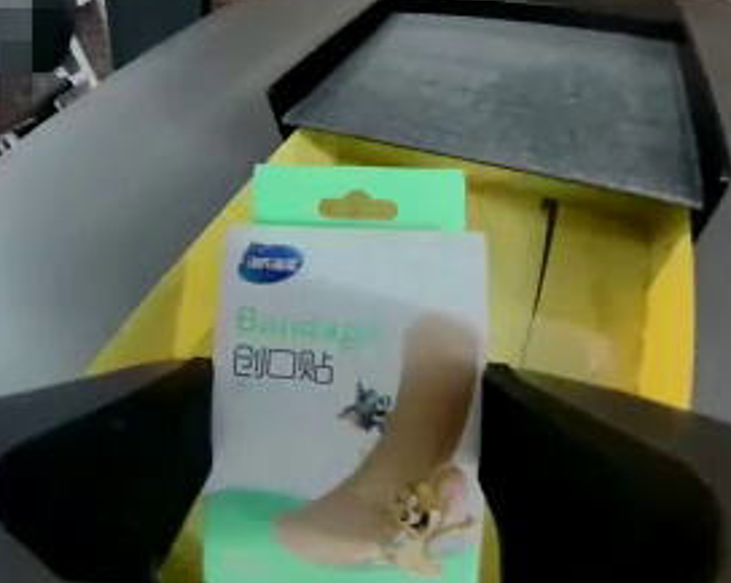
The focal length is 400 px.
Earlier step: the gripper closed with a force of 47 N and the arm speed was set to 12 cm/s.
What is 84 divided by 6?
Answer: It is 14
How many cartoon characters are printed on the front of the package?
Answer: There are two cartoon characters on the package.
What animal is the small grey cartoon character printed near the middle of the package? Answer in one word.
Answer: Cat
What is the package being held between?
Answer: The package is held between the two black gripper fingers.
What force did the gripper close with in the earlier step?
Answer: The gripper closed with a force of 47 N.
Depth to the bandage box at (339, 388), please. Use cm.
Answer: 9.4 centimetres
